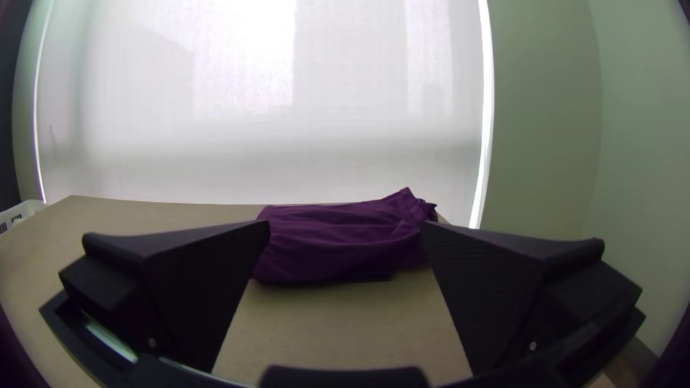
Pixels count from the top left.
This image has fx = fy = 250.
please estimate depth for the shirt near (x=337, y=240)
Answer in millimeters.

About 303 mm

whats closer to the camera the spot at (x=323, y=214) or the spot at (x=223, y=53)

The spot at (x=323, y=214)

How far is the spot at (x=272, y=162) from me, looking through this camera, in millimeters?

About 598 mm

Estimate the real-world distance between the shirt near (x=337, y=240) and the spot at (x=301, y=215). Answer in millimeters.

About 84 mm

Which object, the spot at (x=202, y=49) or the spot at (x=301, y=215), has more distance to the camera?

The spot at (x=202, y=49)

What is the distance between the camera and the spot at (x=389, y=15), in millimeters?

About 552 mm

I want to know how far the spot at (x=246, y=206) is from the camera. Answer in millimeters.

About 527 mm

